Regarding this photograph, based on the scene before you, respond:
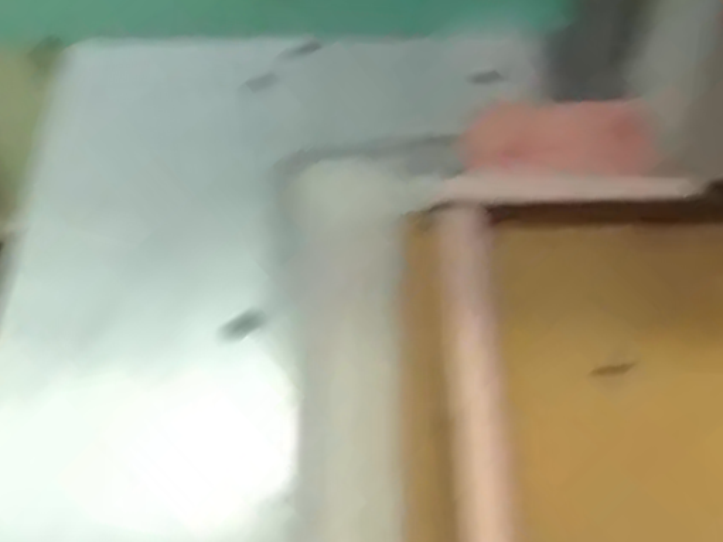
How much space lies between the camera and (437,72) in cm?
53.6

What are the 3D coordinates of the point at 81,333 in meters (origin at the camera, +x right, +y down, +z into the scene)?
(-0.118, 0.025, 0.448)

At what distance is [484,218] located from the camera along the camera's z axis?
45.9cm

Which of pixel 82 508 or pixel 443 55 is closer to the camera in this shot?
pixel 82 508

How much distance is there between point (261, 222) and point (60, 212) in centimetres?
9.1

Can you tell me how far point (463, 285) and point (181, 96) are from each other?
7.06 inches

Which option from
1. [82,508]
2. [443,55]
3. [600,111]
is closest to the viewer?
[82,508]

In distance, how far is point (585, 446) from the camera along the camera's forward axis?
41.6cm

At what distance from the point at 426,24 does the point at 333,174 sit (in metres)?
0.176

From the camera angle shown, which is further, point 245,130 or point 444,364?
point 245,130

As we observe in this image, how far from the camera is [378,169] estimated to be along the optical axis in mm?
500

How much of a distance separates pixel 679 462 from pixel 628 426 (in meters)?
0.022

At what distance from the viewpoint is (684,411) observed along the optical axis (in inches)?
16.75

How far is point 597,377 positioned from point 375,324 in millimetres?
95

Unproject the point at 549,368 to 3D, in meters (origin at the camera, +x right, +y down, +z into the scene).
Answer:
(0.074, 0.037, 0.430)

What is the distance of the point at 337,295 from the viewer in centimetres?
47.2

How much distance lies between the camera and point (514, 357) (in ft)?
1.409

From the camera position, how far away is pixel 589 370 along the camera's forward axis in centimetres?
43.2

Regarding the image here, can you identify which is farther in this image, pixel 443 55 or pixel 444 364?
pixel 443 55

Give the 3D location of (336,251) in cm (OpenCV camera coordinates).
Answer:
(-1.2, -1.0, 48.3)

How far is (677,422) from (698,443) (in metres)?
0.011

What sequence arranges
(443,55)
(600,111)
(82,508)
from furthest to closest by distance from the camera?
1. (443,55)
2. (600,111)
3. (82,508)

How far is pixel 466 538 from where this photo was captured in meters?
0.392
